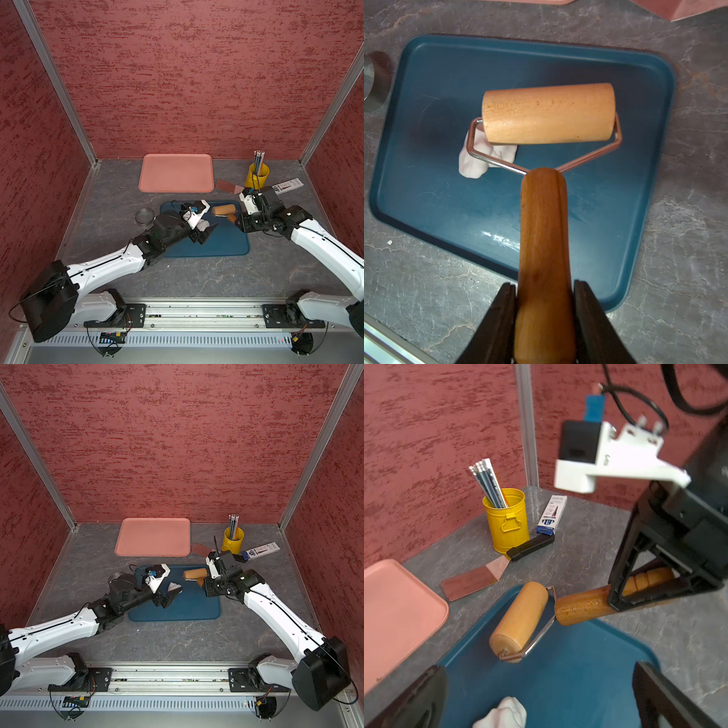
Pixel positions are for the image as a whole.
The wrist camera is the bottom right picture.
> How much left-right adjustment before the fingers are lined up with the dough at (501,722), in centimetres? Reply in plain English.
The off-center distance of the dough at (501,722) from the gripper centerline is 3.9 centimetres left.
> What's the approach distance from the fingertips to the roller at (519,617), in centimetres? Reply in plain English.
Along the tool axis, the roller at (519,617) sits beyond the tool tip by 11.6 centimetres.
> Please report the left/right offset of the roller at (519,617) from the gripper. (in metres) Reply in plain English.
To be in line with the roller at (519,617), the fingertips should slide 0.023 metres left.
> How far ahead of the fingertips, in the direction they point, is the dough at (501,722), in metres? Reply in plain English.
The dough at (501,722) lies ahead of the gripper tips, along the gripper axis, by 0.060 metres.
